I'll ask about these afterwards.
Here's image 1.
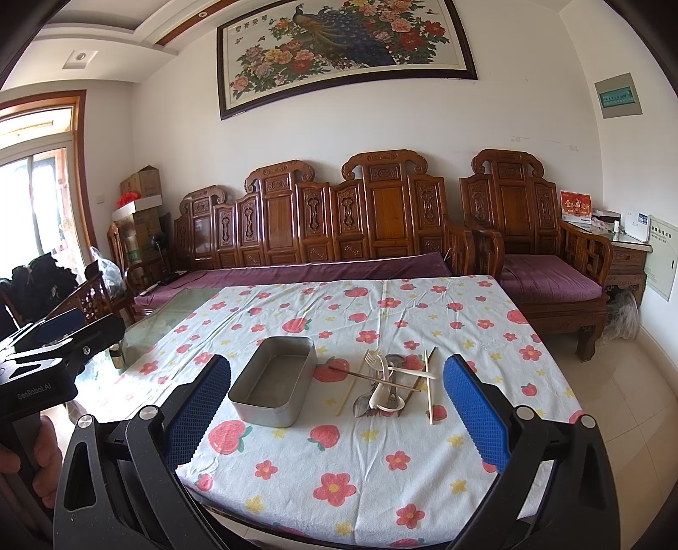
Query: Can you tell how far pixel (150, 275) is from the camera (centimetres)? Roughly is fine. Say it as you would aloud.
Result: One hundred sixty-five centimetres
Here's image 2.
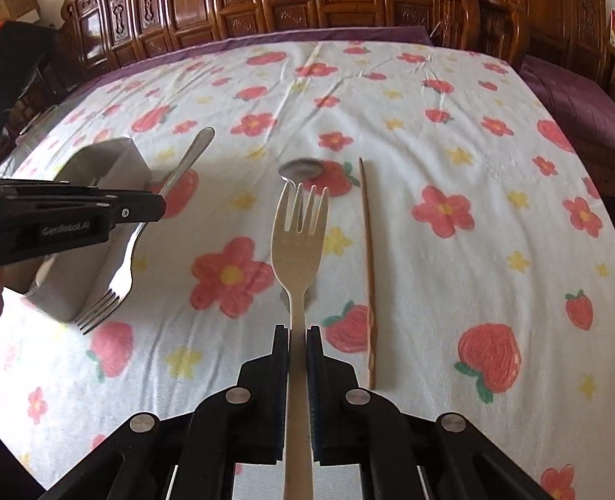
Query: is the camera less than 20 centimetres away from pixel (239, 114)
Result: Nope
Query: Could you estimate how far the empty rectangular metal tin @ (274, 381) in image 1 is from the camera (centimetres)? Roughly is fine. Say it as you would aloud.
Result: Fifty-one centimetres
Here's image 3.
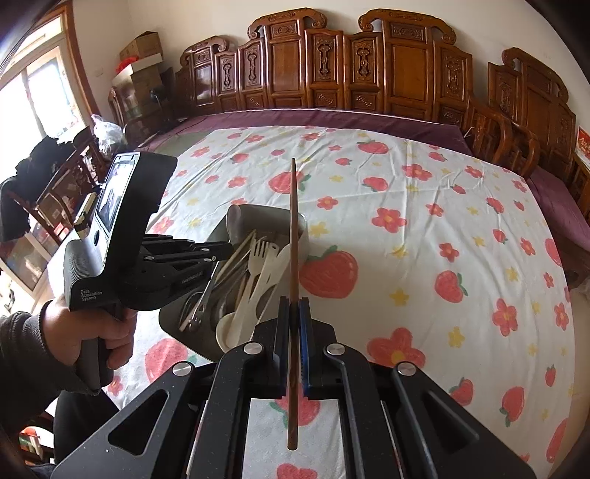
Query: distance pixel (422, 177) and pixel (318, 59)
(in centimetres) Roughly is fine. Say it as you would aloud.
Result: One hundred five centimetres
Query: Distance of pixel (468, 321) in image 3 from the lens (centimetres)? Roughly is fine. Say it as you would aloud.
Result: Twenty-one centimetres
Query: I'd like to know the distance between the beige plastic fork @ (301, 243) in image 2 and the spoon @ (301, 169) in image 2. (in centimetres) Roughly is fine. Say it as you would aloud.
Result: Fifteen centimetres
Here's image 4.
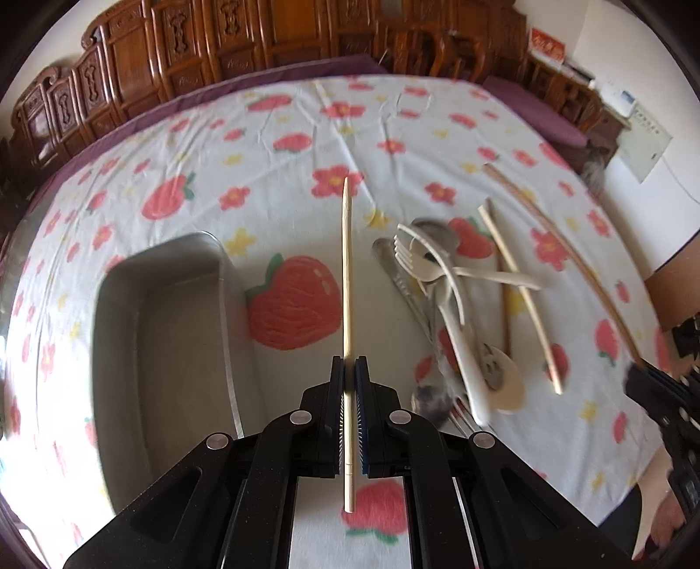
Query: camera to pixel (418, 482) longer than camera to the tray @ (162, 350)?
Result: Nope
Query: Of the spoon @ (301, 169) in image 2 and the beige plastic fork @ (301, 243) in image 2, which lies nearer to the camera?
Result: The beige plastic fork
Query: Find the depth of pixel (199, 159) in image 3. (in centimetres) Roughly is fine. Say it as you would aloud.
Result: Fifty-nine centimetres
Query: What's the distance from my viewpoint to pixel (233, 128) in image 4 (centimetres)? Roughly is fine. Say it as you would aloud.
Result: Thirty-two centimetres
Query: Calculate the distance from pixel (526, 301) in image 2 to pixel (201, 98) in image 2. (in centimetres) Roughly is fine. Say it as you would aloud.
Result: Fifty centimetres
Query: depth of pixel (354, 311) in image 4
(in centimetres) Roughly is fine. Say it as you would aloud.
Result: Twenty centimetres
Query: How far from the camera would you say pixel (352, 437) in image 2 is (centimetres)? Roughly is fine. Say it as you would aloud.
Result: Seven centimetres
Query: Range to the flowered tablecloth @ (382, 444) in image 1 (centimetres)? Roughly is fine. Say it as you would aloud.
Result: Thirty-four centimetres
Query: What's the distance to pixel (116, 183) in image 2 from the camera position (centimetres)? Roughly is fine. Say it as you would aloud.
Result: Twenty-six centimetres
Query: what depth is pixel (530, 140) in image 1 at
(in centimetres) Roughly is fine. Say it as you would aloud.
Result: One hundred fourteen centimetres
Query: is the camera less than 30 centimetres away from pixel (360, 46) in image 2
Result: Nope
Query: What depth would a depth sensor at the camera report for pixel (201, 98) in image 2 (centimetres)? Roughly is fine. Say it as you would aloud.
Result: Forty-three centimetres
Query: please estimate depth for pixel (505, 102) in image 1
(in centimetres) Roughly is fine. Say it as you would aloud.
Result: One hundred nine centimetres
